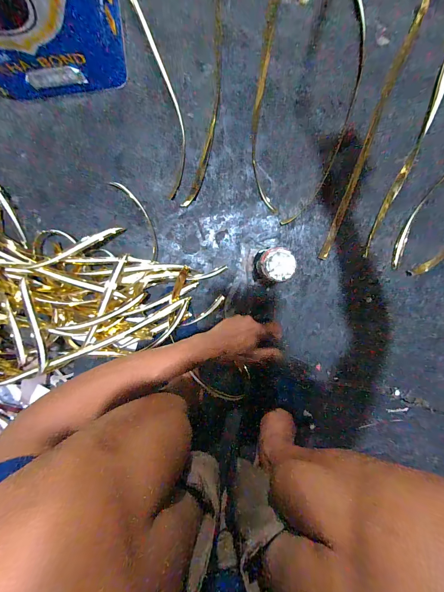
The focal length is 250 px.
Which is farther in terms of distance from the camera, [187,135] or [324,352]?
[324,352]

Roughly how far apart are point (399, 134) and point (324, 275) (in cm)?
28.9

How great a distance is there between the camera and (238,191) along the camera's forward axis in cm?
50.9

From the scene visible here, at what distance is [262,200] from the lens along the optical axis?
50.5 centimetres

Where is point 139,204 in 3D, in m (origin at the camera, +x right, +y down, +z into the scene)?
(-0.164, -0.180, 0.500)

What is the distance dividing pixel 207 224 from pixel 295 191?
0.625 ft

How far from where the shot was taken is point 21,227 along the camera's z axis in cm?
49.7

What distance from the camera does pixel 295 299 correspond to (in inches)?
21.26

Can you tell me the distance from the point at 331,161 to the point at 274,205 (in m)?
0.134

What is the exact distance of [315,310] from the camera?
0.541 meters

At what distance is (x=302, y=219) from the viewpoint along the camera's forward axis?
20.36 inches

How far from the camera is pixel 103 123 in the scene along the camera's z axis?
49.3cm

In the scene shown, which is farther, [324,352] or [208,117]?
[324,352]

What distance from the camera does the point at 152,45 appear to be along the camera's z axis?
471 millimetres

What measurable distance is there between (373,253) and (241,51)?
456mm

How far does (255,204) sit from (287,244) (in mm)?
105

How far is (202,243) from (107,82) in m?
0.338

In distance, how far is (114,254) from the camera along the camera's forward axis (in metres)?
0.507

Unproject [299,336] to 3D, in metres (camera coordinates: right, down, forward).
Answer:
(0.169, 0.089, 0.551)

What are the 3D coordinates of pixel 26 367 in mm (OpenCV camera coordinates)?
(-403, 148, 520)
